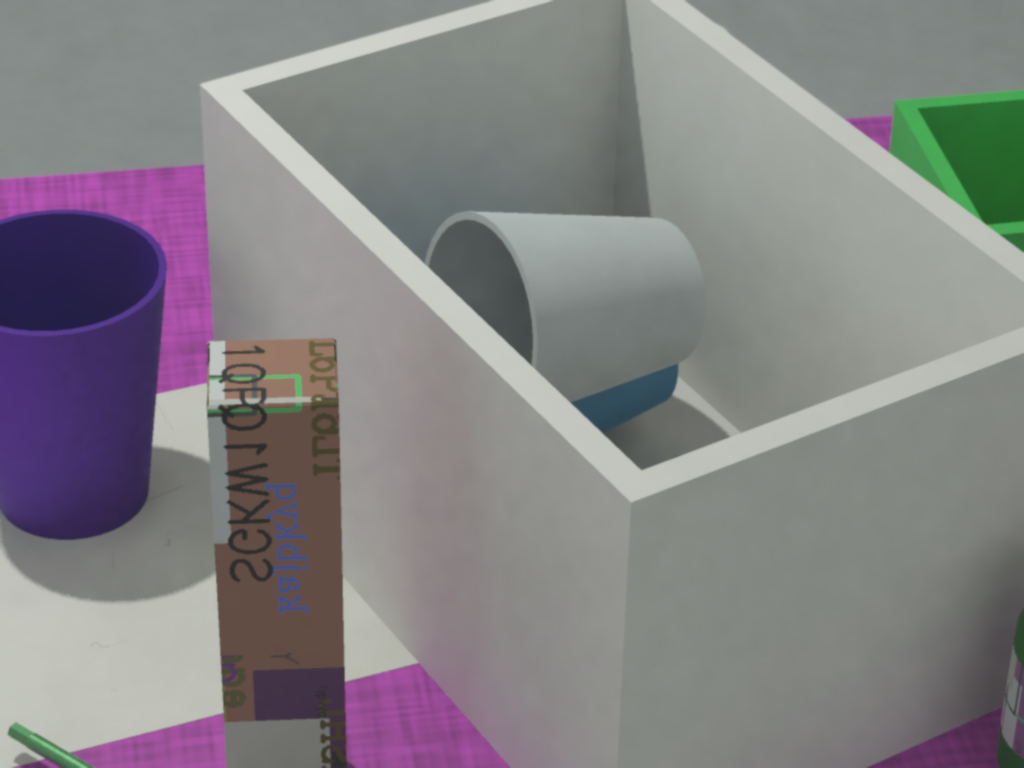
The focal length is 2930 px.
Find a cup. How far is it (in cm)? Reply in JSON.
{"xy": [77, 375], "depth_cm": 111.3}
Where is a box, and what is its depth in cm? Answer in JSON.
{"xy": [278, 550], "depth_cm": 96.6}
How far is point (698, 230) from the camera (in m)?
1.212
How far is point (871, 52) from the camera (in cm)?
307.0
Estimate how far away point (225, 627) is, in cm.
98.4
